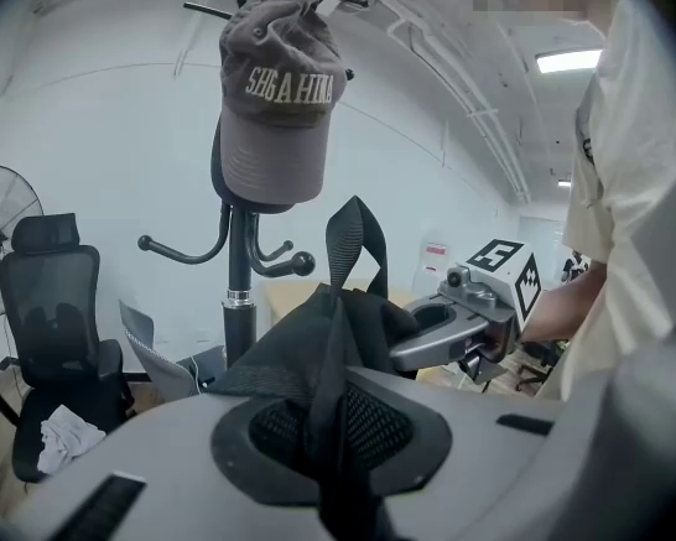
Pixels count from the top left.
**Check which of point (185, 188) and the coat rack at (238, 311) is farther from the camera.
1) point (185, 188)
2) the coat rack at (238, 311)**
1

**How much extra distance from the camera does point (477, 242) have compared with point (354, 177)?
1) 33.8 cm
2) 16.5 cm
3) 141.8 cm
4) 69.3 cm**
3

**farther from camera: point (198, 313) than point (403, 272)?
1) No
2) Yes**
1

